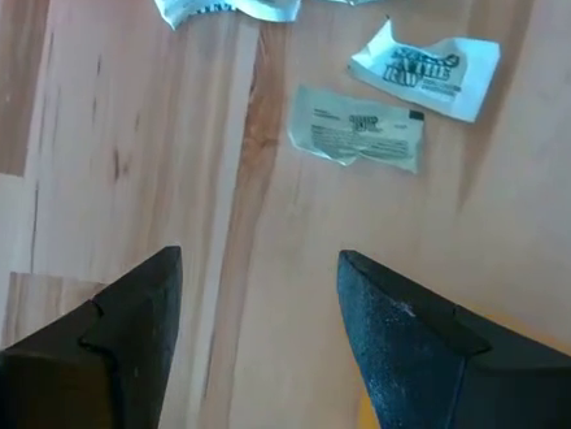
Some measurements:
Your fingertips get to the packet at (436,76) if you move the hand 0.08 metres to the right, 0.04 metres up and 0.10 metres forward.
